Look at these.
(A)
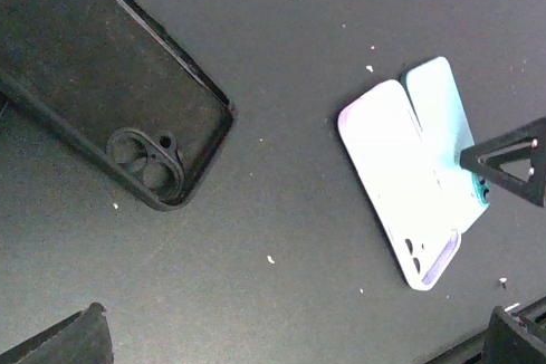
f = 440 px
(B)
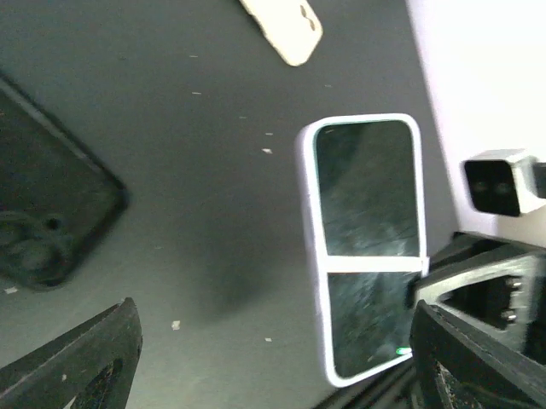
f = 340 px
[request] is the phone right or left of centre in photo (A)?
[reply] Right.
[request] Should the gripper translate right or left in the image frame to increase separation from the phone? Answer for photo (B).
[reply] Left.
